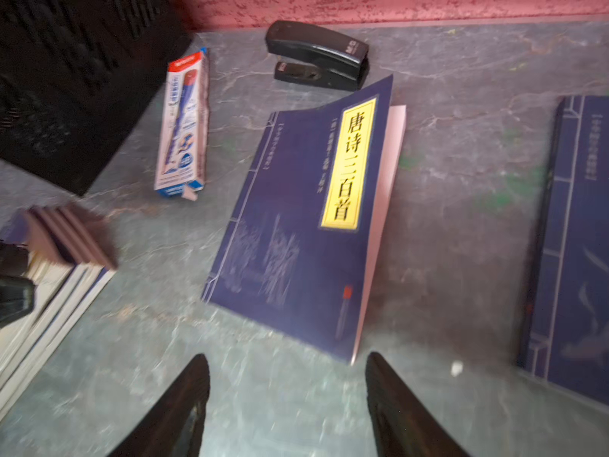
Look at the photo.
Would tapping the dark blue book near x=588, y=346 from the left move it closer to the middle of the image?
Answer: No
If the centre marker had to be moved to sit on the dark blue book, should the marker go left or right?
Answer: Right
